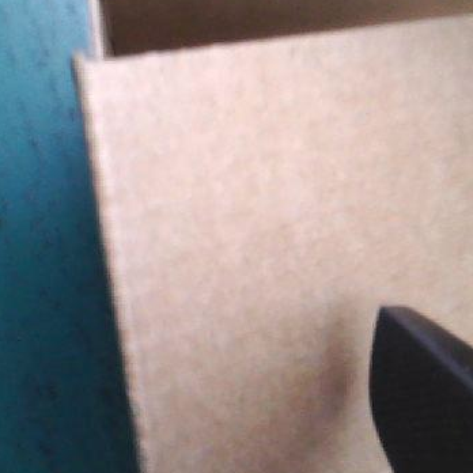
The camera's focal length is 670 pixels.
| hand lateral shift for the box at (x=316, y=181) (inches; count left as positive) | -1.1 |
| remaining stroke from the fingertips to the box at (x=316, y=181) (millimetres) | 9 |
